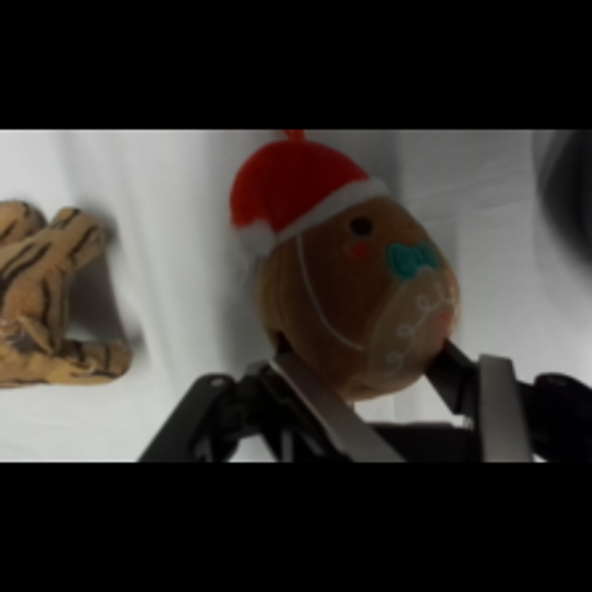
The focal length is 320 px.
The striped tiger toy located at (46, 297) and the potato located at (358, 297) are 13 cm apart.
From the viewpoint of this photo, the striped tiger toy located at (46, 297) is 14 cm away.
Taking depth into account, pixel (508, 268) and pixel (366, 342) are 14 cm apart.
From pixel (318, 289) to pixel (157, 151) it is 13 cm.
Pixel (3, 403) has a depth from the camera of 21 cm.
